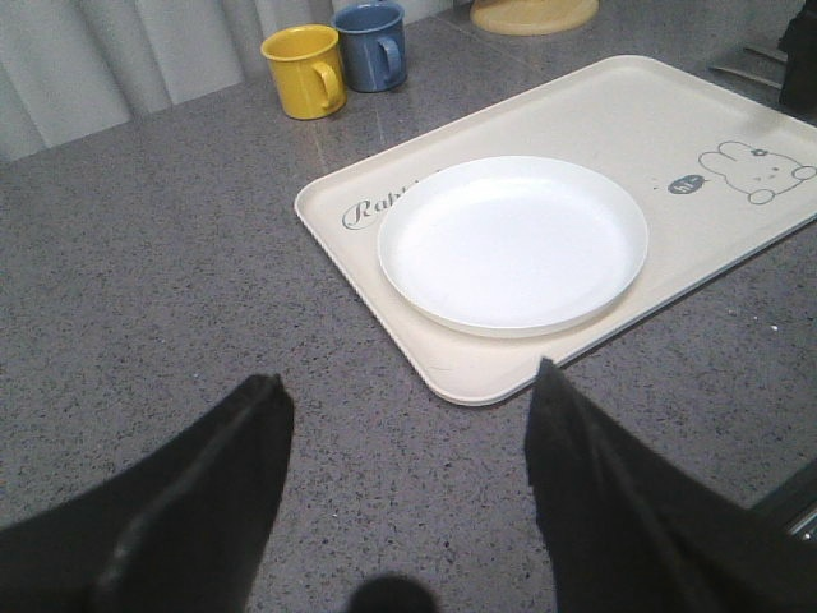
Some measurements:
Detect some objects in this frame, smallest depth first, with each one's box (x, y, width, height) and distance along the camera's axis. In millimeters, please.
1. white plate: [378, 156, 270, 181]; 444 mm
2. beige tray: [295, 56, 522, 350]; 476 mm
3. yellow mug: [260, 24, 86, 95]; 579 mm
4. blue mug: [331, 0, 76, 92]; 608 mm

